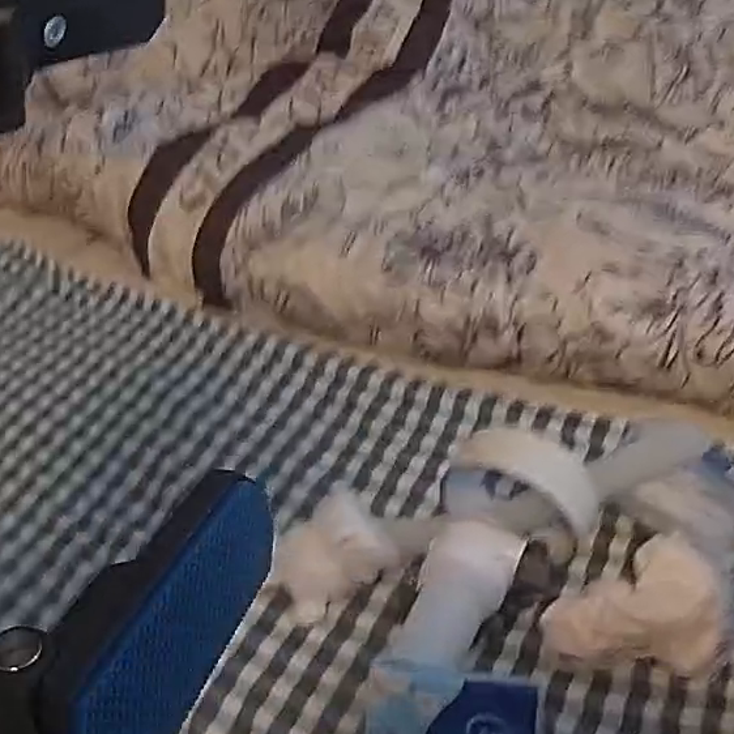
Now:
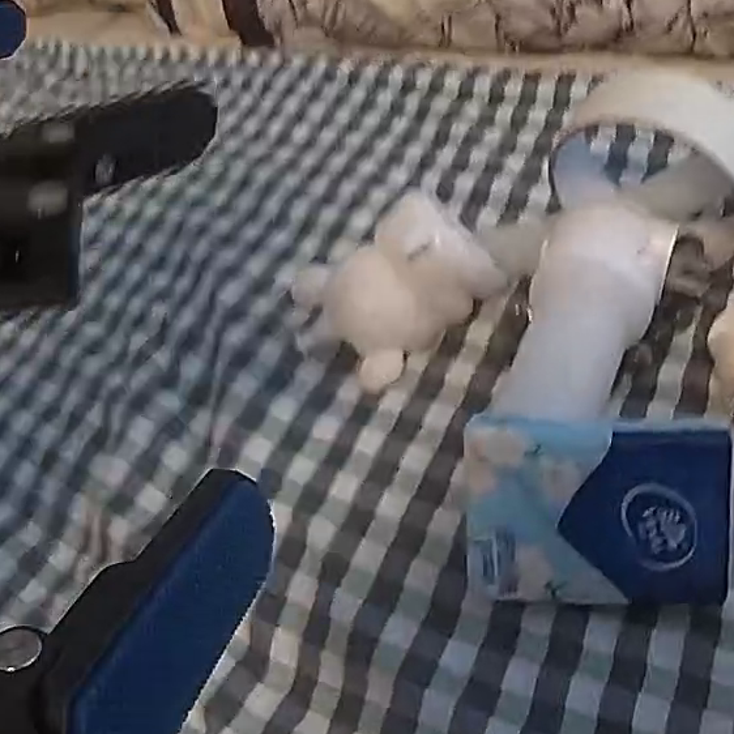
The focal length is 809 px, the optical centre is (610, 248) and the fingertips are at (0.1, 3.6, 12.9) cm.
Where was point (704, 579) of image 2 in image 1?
out of view
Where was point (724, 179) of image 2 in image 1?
[561, 513]
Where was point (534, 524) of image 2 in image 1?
[411, 730]
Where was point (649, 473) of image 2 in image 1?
[487, 708]
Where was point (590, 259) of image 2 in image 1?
[460, 560]
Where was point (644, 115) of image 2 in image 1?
[507, 466]
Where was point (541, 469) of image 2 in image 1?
[417, 697]
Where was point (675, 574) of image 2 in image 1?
out of view
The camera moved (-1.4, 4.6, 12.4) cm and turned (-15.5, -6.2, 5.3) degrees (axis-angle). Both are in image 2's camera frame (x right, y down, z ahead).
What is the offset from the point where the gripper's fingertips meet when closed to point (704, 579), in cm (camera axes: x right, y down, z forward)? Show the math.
In image 1: out of view, so can't triangulate
Estimated depth: about 20.4 cm
Right of the camera: about 2.5 cm
Down from the camera: about 8.9 cm
Offset = (right, down, depth) - fingertips = (2.5, 8.9, 20.4) - (0.1, 3.6, 12.9) = (2.4, 5.3, 7.5) cm
Would the fingertips close on that exact spot? no
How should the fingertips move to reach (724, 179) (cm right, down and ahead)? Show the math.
In image 1: (561, 513)
Lens distortion: too large to triangulate
Estimated depth: about 28.4 cm
Right of the camera = (x - centre x) * depth / focal length = (724 - 610) * 28.4 / 809 = 4.0 cm
Down from the camera = (y - centre y) * depth / focal length = (179 - 248) * 28.4 / 809 = -2.4 cm
Offset = (right, down, depth) - fingertips = (4.0, -2.4, 28.4) - (0.1, 3.6, 12.9) = (3.9, -6.0, 15.5) cm
Would the fingertips close on that exact spot? no
